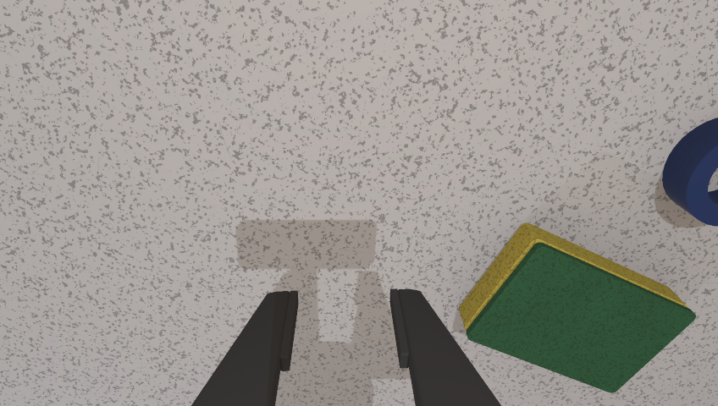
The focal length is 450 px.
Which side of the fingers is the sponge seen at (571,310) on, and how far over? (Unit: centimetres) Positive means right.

12

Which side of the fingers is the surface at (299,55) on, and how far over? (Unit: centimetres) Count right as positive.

-2

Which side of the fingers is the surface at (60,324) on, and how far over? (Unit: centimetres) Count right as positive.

-17

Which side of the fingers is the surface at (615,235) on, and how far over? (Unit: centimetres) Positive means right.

15

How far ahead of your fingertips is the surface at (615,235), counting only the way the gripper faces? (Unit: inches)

4

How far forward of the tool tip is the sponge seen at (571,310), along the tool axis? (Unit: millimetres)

65

